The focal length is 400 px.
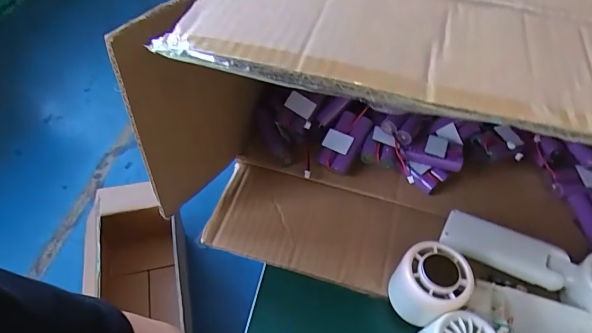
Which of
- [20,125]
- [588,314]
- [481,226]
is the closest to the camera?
[588,314]

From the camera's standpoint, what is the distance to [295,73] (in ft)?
0.66

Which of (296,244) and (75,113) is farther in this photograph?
(75,113)

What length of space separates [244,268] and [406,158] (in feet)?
2.04

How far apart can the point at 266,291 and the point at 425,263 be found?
14.9 centimetres

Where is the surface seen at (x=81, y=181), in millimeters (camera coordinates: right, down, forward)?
(-672, 46, 1260)

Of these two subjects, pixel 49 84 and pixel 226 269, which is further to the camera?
pixel 49 84

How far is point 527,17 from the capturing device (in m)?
0.24

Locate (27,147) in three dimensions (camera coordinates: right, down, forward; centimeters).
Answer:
(-88.3, -6.4, 132.2)

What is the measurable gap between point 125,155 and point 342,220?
1.10 m

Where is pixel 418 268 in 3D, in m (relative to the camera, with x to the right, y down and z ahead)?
(0.099, 0.082, 0.323)

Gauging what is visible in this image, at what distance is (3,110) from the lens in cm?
142.1

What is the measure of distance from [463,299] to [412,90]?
0.20 m

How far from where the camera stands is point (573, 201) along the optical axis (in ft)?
1.40

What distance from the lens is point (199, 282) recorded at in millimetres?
974

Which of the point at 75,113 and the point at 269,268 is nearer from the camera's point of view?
the point at 269,268

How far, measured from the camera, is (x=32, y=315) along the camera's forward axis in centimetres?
21.8

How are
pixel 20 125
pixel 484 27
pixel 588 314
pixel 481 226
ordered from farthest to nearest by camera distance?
pixel 20 125
pixel 481 226
pixel 588 314
pixel 484 27

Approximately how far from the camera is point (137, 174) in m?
1.30

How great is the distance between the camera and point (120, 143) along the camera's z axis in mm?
1353

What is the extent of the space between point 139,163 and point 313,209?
40.23 inches

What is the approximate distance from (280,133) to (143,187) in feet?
2.34

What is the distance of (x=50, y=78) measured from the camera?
1539mm
